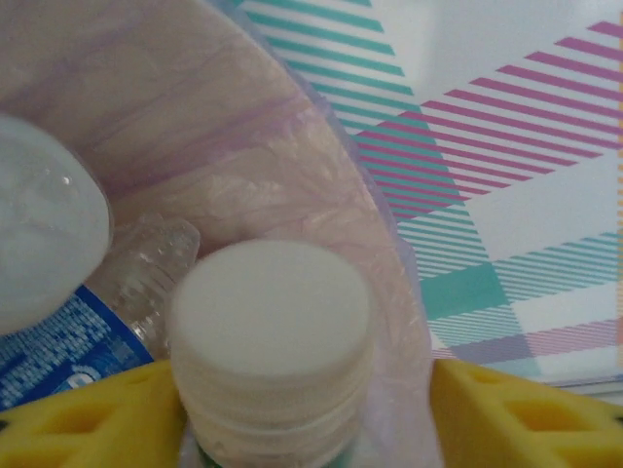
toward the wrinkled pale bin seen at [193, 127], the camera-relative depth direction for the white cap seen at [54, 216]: farther
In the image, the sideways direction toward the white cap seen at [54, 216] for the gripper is left.
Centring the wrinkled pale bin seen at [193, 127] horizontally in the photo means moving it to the right.
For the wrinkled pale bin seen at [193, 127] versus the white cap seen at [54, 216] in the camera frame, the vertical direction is up.
